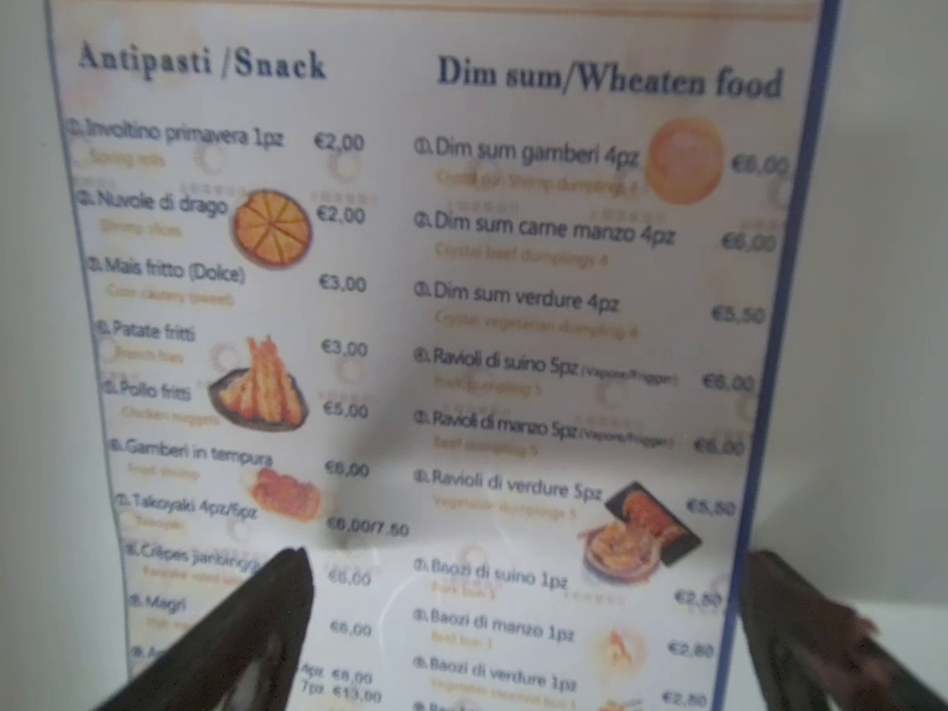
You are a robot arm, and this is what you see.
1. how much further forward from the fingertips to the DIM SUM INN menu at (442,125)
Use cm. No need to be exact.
about 2 cm
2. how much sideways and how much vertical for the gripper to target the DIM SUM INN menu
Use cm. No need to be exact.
left by 2 cm and up by 8 cm
